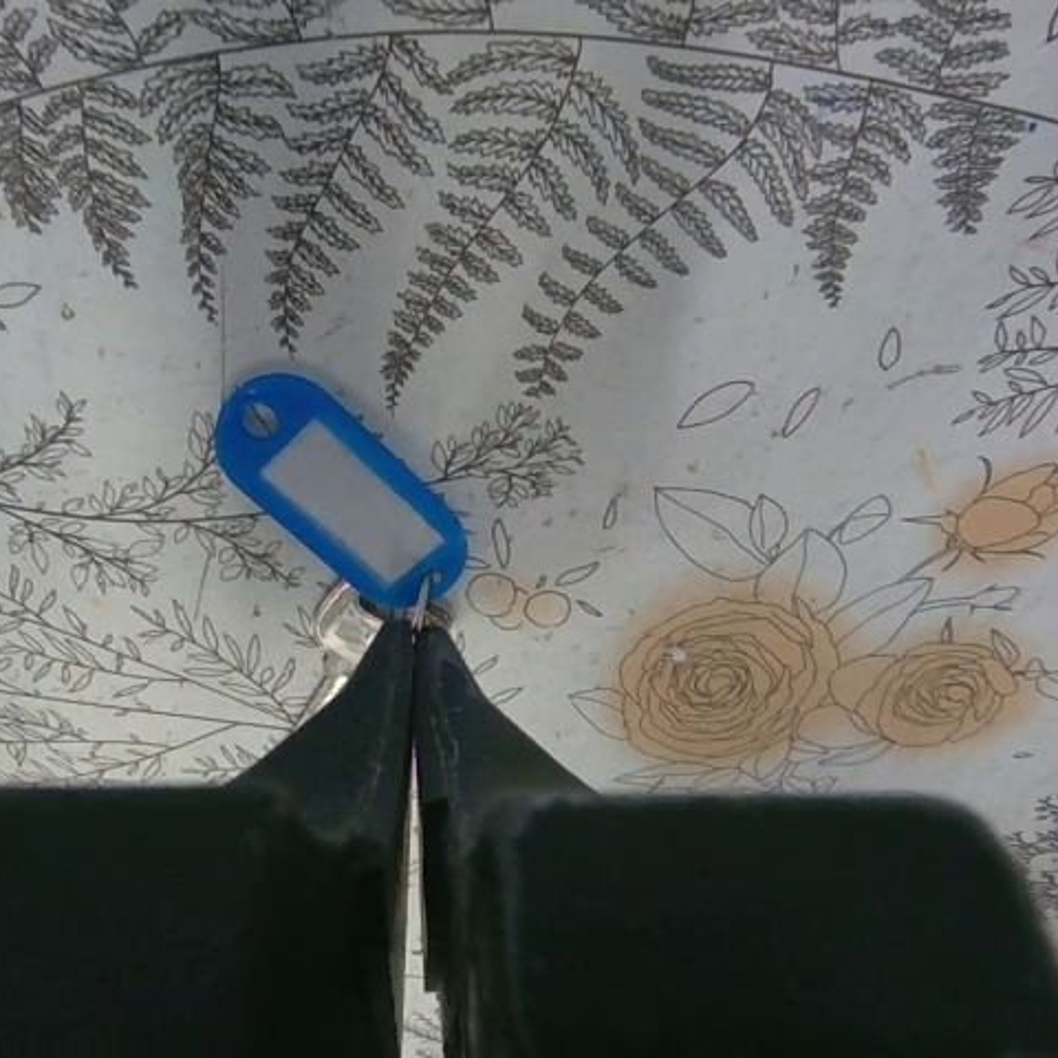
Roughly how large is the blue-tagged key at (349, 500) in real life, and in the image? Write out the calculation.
Actual size ≈ 4.9 cm
Edge pixels: (232, 395), (448, 589)
Size in pixels = √((448 − 232)² + (589 − 395)²) = 290 px
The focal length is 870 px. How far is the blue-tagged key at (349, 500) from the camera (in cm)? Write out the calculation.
Depth = focal length × actual size / size in pixels = 870 × 4.9 / 290 = 14.7 cm
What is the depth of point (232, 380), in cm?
13.5
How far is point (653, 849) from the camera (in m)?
0.033
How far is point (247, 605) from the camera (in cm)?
15.7
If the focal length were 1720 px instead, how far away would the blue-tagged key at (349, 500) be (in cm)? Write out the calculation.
Depth = focal length × actual size / size in pixels = 1720 × 4.9 / 290 = 29.1 cm
